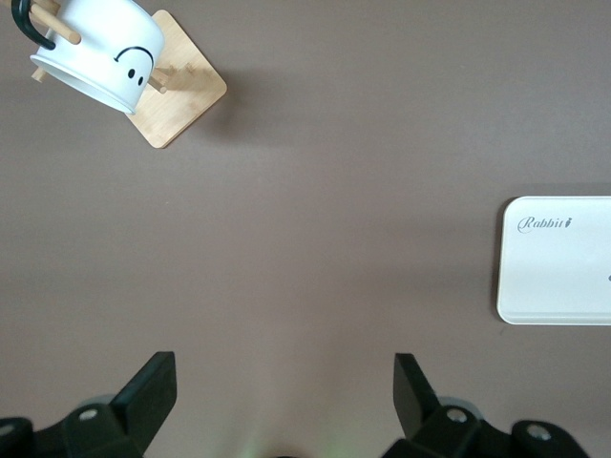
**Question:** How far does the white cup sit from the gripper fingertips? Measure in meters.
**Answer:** 0.305 m.

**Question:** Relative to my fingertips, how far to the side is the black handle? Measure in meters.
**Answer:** 0.219 m to the left.

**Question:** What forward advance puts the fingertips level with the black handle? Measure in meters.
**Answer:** 0.150 m.

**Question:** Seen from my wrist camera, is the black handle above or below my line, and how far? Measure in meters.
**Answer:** 0.218 m up.

